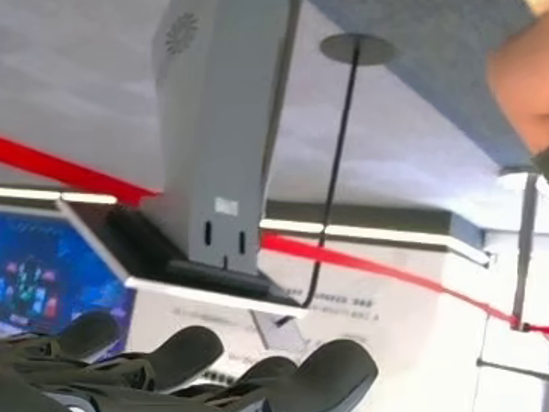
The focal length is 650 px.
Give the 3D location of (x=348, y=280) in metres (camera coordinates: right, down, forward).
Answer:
(0.612, 0.650, 5.801)

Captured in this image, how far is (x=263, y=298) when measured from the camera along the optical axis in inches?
52.53

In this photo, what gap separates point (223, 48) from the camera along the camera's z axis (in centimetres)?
130.2

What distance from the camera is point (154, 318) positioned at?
6.788 m

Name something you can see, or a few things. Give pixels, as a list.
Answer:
- lit screen [21,274]

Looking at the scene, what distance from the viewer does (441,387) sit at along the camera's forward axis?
17.919 feet

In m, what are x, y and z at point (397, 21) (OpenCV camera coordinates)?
(0.419, -0.645, 2.375)

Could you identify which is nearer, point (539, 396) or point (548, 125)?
point (548, 125)

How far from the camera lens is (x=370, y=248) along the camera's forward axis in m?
5.888

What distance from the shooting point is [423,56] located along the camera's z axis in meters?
2.638

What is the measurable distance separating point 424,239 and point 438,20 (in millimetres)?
3496

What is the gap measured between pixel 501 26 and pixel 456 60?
346 millimetres

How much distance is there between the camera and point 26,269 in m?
7.748

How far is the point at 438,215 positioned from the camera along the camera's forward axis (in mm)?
5616

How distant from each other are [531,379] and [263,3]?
535.8cm

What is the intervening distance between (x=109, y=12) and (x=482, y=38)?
139.2 cm
